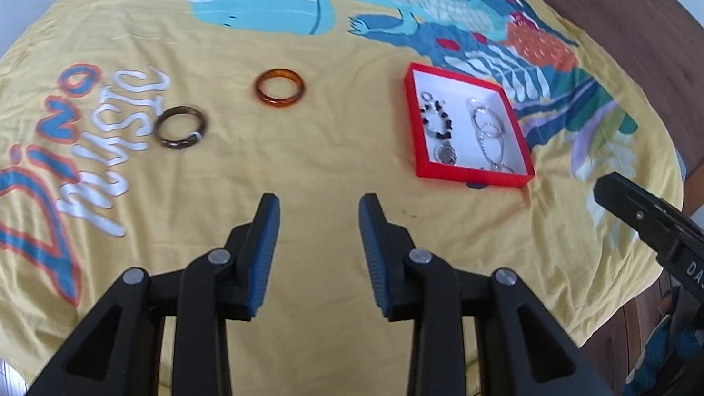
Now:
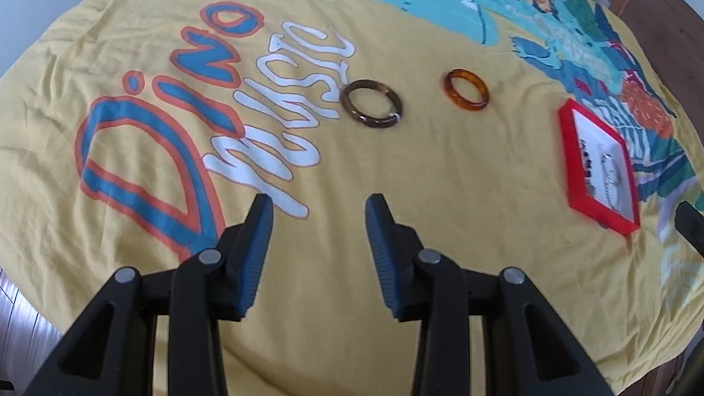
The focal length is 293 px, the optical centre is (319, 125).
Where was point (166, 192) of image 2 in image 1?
[39, 233]
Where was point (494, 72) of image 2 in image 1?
[317, 60]
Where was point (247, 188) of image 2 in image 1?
[82, 220]
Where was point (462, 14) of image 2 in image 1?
[295, 9]
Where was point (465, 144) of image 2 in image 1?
[270, 143]
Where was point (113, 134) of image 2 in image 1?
[8, 199]
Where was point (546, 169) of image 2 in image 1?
[378, 145]
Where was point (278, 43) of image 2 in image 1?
[107, 94]
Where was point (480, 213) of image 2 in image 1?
[283, 208]
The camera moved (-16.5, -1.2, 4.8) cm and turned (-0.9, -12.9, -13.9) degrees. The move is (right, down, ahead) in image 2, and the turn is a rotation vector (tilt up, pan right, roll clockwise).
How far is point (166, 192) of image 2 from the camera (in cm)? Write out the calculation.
Same point in image 1: (39, 233)
Lens distortion: too large to triangulate
Estimated depth ≈ 23.4 cm
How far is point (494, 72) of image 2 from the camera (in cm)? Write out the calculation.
Same point in image 1: (317, 60)
Lens distortion: too large to triangulate
Estimated depth ≈ 43.2 cm
